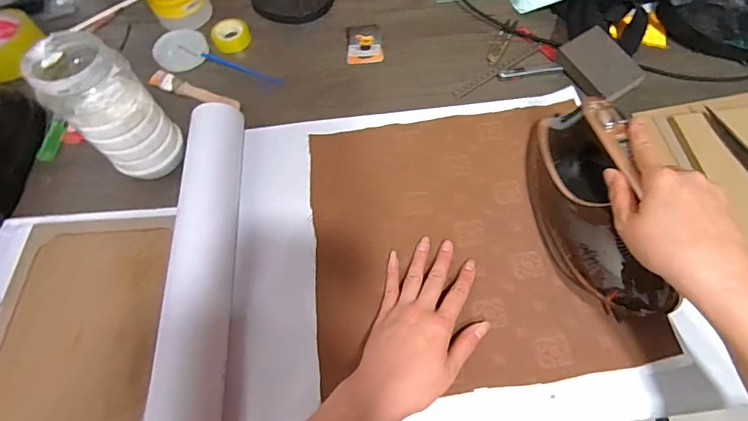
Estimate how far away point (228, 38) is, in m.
0.62
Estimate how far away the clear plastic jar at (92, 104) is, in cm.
45.9
